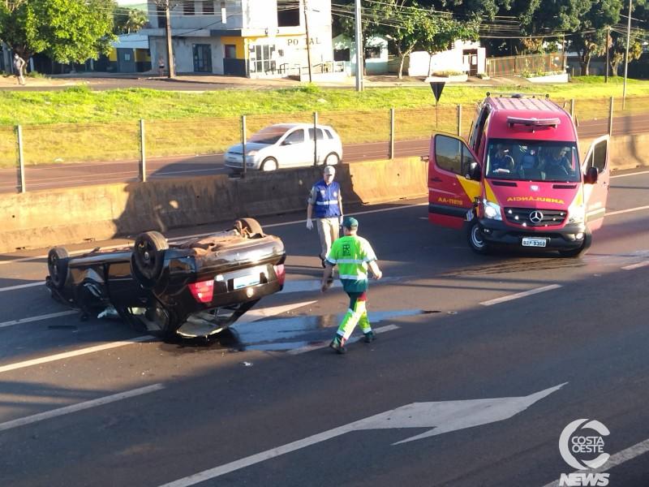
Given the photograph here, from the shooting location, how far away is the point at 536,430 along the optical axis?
283 inches

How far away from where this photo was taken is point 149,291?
9.39m

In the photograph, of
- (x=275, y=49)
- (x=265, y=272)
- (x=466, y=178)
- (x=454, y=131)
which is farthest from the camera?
(x=275, y=49)

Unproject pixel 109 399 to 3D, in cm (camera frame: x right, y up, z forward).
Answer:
(-207, -150, 806)

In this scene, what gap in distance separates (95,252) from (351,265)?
3.38 metres

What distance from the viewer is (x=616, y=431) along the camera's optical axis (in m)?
7.18

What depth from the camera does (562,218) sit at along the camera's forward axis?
13797 millimetres

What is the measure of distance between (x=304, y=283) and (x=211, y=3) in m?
61.6

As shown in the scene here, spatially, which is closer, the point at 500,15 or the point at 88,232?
the point at 88,232

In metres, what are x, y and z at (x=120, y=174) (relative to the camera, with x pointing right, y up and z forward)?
(-6.19, 2.08, 25.42)

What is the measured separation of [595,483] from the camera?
20.7ft

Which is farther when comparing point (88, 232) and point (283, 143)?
point (283, 143)

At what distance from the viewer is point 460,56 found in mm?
79562

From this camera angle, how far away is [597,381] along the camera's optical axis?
8.38 meters

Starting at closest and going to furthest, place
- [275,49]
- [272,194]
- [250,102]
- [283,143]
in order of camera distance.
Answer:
1. [272,194]
2. [283,143]
3. [250,102]
4. [275,49]

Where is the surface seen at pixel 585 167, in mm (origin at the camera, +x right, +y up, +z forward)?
(4664, 1356, 14977)

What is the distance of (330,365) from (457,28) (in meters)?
66.8

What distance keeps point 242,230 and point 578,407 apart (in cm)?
445

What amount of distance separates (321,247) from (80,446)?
7398 millimetres

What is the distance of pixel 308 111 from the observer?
4294cm

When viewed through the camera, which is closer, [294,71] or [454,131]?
[454,131]

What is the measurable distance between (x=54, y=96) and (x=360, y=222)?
91.4 ft

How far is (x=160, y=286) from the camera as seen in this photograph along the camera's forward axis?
30.4ft
